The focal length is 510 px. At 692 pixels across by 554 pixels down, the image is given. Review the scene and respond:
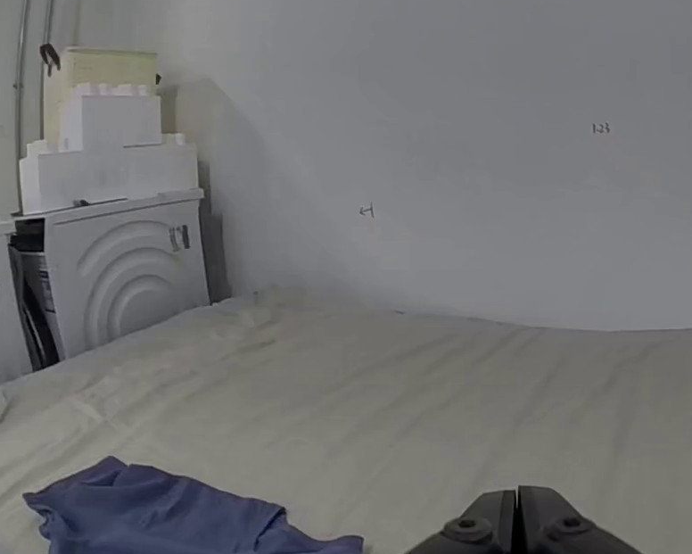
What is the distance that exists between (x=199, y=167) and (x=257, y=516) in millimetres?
1510

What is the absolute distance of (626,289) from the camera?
1.027 metres

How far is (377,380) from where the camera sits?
89.1 centimetres

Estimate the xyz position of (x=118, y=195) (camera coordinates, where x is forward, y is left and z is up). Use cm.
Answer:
(145.3, 69.6, 22.9)

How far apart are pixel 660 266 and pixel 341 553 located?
923 millimetres

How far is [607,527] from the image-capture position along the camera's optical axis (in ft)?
1.407

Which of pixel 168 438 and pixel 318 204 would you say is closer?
pixel 168 438

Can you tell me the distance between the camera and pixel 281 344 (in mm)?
1132

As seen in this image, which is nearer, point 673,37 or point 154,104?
point 673,37

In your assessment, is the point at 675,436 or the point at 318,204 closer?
the point at 675,436

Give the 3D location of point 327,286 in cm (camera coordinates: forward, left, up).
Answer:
(155.8, 5.7, -2.9)

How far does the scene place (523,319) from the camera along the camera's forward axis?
1195 mm

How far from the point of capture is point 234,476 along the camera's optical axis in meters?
0.638

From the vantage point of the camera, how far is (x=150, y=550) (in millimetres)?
503

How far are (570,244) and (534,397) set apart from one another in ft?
1.620

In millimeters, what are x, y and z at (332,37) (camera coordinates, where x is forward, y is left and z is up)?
(1388, 77, 684)

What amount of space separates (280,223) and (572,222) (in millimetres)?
912

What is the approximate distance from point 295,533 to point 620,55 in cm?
109.4

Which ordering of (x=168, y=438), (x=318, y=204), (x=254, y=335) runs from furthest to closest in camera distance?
(x=318, y=204)
(x=254, y=335)
(x=168, y=438)

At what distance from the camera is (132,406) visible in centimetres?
87.5

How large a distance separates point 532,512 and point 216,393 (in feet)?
2.856

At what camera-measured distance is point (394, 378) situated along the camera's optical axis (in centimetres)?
88.9

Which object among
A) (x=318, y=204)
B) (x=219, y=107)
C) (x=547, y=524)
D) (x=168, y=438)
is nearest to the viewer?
(x=547, y=524)
